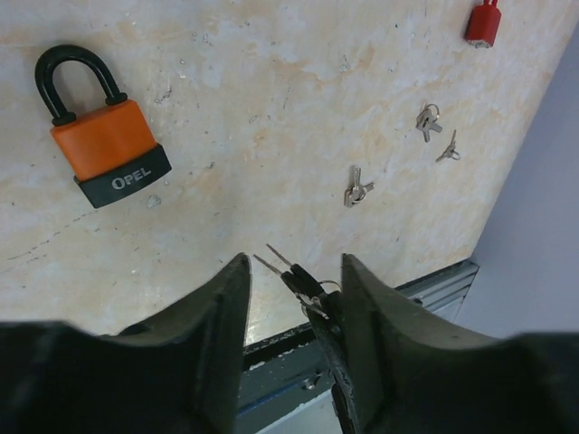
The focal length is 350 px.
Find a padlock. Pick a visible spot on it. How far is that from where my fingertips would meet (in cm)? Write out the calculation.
Where the fingertips would meet: at (296, 263), depth ≈ 14.9 cm
Padlock: at (109, 146), depth ≈ 17.2 cm
Forward = object depth − fingertip depth = 17.2 − 14.9 = 2.3 cm
Right of the fingertips ≈ -9.1 cm
Down from the fingertips ≈ -5.4 cm
Straight-line distance = √(forward² + right² + down²) = √(2.3² + (-9.1)² + (-5.4)²) = 10.8 cm
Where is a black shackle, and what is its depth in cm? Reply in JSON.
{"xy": [57, 54], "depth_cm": 15.4}
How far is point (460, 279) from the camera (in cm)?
66.8
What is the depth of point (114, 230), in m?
0.214
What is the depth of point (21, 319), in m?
0.203
